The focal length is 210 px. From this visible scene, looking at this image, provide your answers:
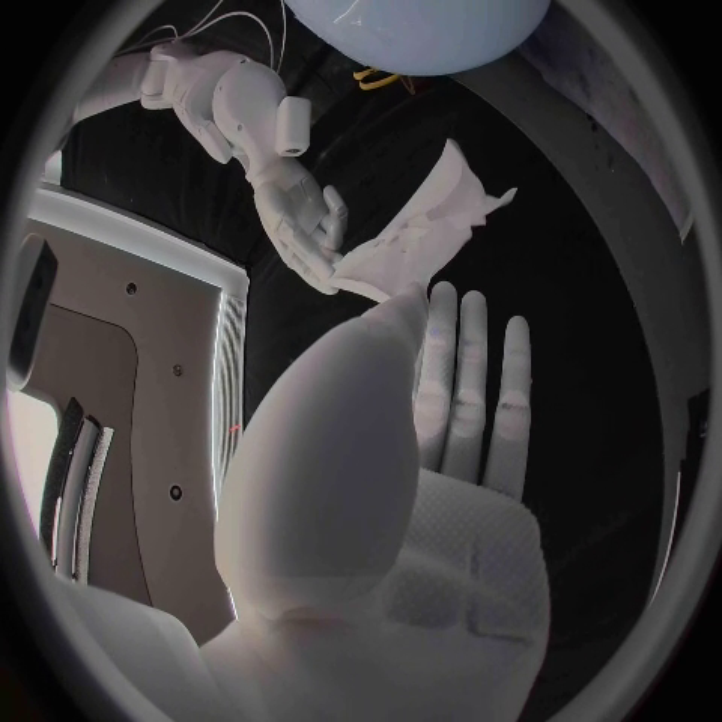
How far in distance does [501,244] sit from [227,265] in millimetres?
1747

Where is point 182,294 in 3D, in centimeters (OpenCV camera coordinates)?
(-123.6, -37.8, 104.9)

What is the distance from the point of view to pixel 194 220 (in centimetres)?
100.8

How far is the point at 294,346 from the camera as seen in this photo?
0.975 metres

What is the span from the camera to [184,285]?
41.68 inches

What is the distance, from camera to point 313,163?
3.111ft

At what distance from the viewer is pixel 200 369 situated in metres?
1.123

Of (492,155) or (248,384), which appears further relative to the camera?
(248,384)

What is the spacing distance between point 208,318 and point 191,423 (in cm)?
59.5

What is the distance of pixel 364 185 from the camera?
0.752m

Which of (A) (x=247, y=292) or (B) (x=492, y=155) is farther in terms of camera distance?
(A) (x=247, y=292)

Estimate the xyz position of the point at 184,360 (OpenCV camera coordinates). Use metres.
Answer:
(-1.158, -0.015, 1.027)

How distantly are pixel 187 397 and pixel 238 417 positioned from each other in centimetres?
38.2

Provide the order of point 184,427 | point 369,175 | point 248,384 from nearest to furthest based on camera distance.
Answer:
point 369,175 < point 184,427 < point 248,384

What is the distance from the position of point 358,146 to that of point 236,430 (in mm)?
1584

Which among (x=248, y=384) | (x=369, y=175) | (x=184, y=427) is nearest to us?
(x=369, y=175)

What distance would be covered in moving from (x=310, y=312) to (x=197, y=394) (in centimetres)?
92.9

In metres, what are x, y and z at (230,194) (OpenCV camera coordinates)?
(-0.832, -0.844, 0.962)

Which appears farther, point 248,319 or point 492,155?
point 248,319

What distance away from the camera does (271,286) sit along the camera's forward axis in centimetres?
120.2

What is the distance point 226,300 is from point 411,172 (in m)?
1.422

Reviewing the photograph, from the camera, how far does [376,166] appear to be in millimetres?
719

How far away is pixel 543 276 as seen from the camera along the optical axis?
0.374 m
